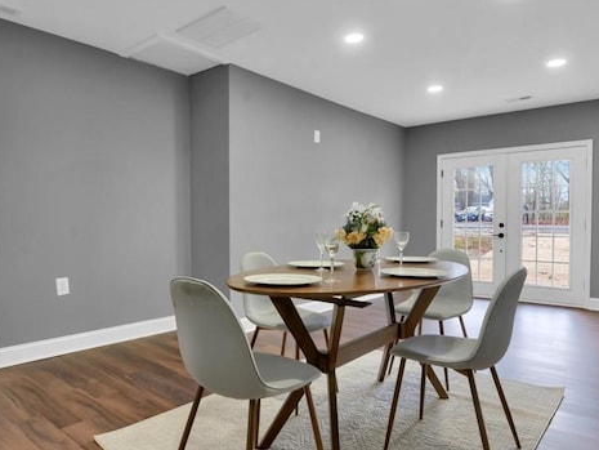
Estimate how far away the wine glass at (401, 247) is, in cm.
244.5
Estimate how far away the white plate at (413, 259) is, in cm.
266.6
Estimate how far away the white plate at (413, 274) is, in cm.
200.3
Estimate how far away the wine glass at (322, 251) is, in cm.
207.7
